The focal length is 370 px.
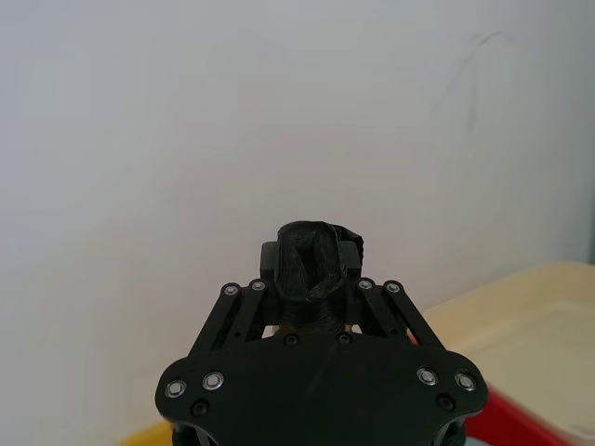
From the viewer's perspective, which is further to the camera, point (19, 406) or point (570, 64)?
point (570, 64)

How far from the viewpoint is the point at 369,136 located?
0.48m

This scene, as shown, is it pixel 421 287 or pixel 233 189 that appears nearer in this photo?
pixel 233 189

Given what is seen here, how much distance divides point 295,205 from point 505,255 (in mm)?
468

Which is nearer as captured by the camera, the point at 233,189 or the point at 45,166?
the point at 45,166

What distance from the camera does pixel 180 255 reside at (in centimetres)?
39.3

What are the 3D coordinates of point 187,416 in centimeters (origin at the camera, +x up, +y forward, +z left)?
(-5.1, 9.7, 2.9)

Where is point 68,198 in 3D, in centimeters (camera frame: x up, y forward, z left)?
(2.4, 33.3, 21.0)

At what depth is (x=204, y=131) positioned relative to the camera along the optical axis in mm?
378

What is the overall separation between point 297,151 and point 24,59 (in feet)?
0.87

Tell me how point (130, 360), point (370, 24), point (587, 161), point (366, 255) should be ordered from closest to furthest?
point (130, 360)
point (370, 24)
point (366, 255)
point (587, 161)

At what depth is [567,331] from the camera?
61.9cm

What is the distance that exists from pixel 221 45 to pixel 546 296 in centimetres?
70.1

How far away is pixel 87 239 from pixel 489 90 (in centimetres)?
58.0

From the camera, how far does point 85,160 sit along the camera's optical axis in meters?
0.33

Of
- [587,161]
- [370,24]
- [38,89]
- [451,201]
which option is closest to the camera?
[38,89]

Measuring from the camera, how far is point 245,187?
0.42 m

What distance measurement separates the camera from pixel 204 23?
351mm

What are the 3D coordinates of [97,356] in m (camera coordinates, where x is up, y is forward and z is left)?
(-0.131, 0.360, 0.198)

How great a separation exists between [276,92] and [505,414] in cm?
41.1

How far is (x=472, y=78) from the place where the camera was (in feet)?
1.75

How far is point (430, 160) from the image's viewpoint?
541 mm

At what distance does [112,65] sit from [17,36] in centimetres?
6.8
